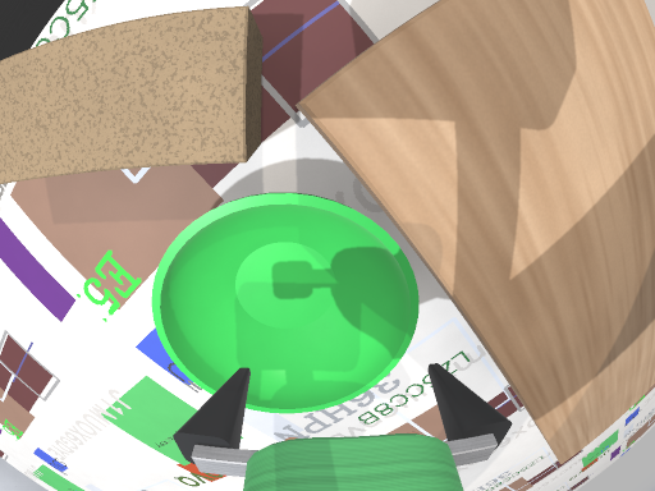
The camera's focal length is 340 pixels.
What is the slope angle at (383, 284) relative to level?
49 degrees
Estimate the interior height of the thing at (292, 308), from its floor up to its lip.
3.6 centimeters
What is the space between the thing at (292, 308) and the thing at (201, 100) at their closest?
1.5 centimeters
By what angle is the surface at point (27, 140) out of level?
0 degrees
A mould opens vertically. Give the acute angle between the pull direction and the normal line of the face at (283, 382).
53 degrees
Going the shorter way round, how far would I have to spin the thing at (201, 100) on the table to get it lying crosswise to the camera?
2 degrees
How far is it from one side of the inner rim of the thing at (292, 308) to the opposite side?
11.7 centimeters
